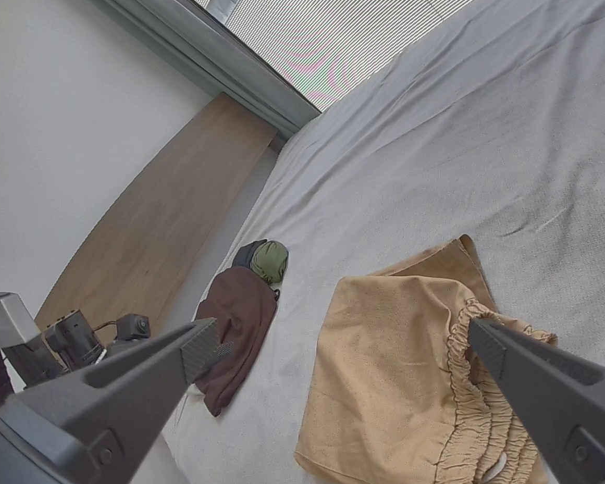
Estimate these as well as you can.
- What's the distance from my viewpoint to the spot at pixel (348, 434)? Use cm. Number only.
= 21.7
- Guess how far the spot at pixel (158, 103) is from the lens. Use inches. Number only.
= 46.6
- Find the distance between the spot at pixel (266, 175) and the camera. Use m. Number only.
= 1.383
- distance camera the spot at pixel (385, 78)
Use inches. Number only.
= 31.5
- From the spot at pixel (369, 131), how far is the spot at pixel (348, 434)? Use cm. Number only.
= 63.1
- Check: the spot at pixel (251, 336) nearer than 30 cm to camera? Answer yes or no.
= No
